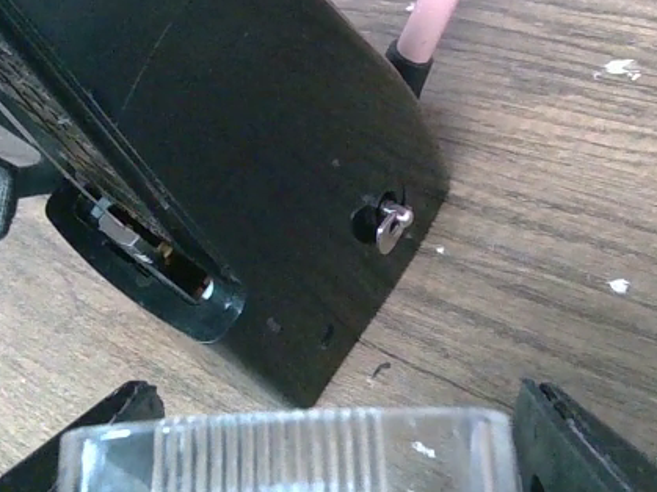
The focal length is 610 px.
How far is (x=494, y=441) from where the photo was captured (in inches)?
2.79

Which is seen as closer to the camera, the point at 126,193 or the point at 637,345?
the point at 126,193

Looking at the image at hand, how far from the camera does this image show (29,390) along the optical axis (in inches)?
9.56

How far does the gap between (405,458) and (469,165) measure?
0.173 meters

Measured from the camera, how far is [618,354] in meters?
0.187

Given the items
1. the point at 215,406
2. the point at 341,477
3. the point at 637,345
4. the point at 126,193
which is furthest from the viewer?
the point at 215,406

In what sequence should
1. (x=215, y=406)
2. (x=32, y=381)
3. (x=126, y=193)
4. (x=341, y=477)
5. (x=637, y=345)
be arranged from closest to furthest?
1. (x=341, y=477)
2. (x=126, y=193)
3. (x=637, y=345)
4. (x=215, y=406)
5. (x=32, y=381)

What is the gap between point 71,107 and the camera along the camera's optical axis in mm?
105

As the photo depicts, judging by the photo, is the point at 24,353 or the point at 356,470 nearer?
the point at 356,470

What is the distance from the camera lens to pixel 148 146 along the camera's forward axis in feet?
0.375

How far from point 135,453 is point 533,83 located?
0.209 meters

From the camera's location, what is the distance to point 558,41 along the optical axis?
234 millimetres

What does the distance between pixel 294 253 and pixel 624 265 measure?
0.361ft

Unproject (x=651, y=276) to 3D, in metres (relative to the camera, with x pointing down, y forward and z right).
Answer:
(0.010, 0.192, 0.102)

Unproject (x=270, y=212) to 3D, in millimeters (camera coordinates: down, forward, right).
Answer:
(-8, 147, -14)

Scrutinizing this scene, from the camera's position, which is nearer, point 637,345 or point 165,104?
point 165,104

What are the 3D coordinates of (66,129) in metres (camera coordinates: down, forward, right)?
(-0.023, 0.119, -0.051)

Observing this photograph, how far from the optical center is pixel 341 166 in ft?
0.529

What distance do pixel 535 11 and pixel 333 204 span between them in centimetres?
14.1

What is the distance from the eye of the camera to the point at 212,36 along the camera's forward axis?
0.114m

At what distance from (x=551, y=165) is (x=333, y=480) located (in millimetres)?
179

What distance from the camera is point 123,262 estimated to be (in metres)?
0.170

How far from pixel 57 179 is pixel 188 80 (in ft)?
0.326
